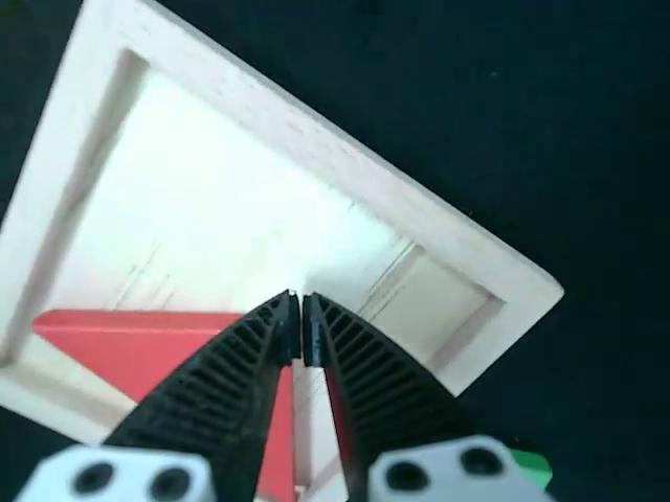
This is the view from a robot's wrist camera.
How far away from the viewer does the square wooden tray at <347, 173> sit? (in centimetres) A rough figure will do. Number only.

12

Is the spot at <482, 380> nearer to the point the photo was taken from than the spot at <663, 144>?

no

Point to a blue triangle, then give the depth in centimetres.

not in view

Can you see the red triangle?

yes

